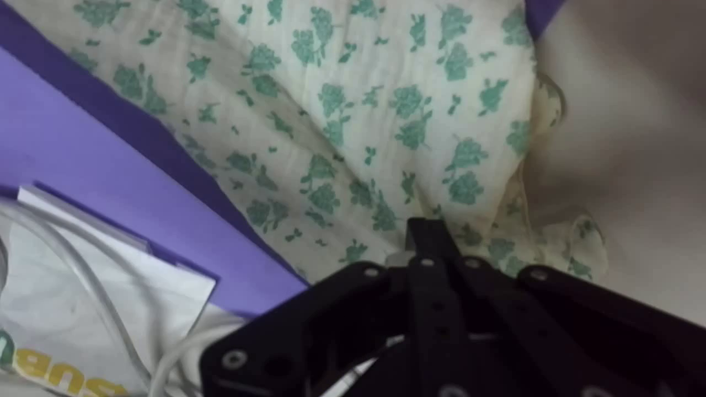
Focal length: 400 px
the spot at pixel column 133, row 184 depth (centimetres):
23.5
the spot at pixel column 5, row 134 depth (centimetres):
22.9
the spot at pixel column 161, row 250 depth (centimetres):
25.1
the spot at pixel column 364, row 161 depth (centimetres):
18.5
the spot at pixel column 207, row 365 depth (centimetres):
8.1
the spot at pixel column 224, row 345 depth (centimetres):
8.9
